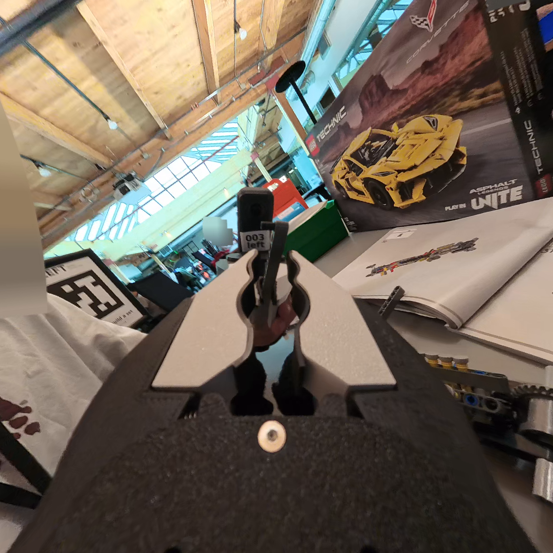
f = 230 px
Of the point at (31, 381) and the point at (93, 22), the camera is closer to the point at (31, 381).
Of the point at (364, 194) and the point at (404, 538), the camera is closer to the point at (404, 538).
Of the point at (266, 95) and the point at (477, 50), the camera is closer to the point at (477, 50).
The distance between the camera and the point at (79, 225) comes out to 464.9 centimetres.
The 3D distance between the point at (477, 50) and the point at (266, 95) comes to 589.8 centimetres.
